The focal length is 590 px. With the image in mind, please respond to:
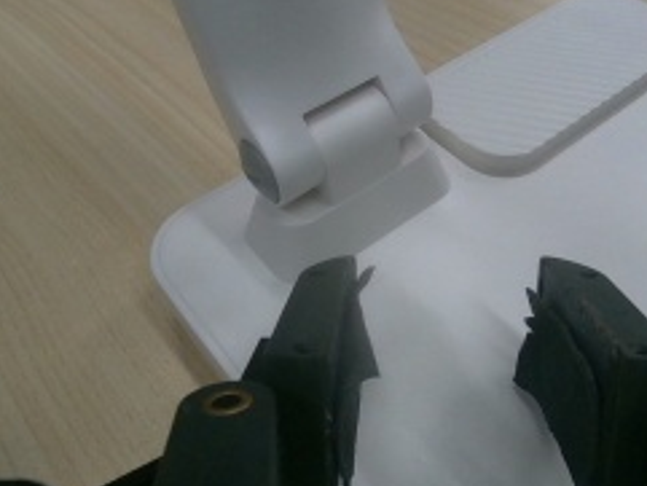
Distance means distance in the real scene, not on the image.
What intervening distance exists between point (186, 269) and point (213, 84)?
42 mm

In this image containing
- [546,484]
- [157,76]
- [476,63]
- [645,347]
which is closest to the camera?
[645,347]

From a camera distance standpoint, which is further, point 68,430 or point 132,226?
point 132,226

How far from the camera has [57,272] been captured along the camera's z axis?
0.16m

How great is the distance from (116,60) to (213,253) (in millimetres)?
121

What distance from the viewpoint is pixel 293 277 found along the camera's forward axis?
0.406 ft

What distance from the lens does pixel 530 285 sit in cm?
11.7

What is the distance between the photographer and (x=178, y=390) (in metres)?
0.13

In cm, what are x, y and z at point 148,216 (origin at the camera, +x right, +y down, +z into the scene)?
(-4.7, -0.7, 16.6)

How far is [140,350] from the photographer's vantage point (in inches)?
5.42

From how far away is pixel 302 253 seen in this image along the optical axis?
0.12 metres

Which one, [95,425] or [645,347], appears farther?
[95,425]

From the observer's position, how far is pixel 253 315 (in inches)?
4.73

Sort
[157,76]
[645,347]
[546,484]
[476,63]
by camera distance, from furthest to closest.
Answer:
1. [157,76]
2. [476,63]
3. [546,484]
4. [645,347]

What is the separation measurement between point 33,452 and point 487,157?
0.386 feet

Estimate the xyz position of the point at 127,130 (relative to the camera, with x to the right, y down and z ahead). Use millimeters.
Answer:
(-60, -35, 192)

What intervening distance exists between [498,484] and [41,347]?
10.6 centimetres

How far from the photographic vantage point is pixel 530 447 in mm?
97

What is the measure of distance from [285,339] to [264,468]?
2.1cm

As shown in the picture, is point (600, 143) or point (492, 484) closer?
point (492, 484)

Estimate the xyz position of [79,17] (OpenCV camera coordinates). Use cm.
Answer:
(-9.4, -8.7, 24.3)

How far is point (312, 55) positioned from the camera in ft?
0.35
